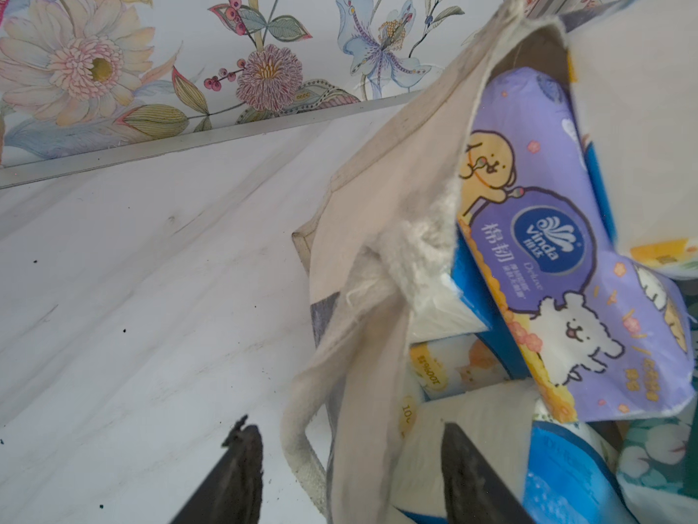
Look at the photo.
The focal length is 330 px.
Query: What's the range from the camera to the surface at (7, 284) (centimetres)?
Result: around 28.4 centimetres
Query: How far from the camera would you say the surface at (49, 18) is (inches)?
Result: around 10.3 inches
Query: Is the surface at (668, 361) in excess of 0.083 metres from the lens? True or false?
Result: true
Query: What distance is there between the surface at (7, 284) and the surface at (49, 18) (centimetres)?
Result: around 20.6 centimetres
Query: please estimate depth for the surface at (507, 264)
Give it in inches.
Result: around 5.3 inches
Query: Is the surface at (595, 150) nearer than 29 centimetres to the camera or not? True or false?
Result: true
